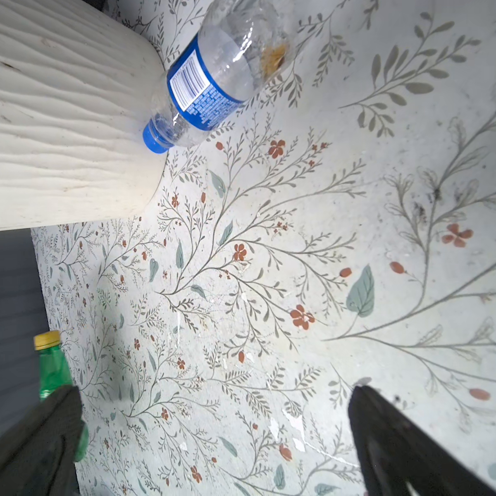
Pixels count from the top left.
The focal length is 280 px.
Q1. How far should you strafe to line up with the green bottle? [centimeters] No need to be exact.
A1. left 23

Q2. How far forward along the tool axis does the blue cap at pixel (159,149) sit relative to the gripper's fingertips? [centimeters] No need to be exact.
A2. 23

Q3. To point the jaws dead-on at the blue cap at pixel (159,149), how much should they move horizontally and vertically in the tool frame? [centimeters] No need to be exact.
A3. left 5, then up 4

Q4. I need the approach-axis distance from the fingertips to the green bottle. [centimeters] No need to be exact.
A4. 22

